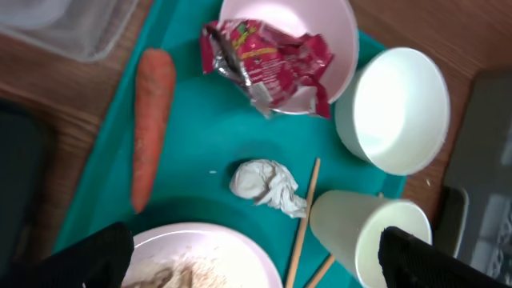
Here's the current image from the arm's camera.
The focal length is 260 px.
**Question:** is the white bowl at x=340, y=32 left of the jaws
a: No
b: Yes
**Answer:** a

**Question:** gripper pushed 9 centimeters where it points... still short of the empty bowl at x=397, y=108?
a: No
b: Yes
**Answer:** b

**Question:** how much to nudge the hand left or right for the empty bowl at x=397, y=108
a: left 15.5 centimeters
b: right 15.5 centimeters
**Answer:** b

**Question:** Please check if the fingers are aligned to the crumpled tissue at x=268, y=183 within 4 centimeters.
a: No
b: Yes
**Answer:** a

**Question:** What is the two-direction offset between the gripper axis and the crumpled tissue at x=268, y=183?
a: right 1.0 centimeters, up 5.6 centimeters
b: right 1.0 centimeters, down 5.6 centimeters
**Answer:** b

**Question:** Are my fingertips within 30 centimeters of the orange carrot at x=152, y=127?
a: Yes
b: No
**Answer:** a

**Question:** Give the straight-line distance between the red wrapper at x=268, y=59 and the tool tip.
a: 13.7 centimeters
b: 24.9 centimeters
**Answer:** a

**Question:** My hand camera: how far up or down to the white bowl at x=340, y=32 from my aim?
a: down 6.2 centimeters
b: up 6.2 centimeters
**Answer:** b

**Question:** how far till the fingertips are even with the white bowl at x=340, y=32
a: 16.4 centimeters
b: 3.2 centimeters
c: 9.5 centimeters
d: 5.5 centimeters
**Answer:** a

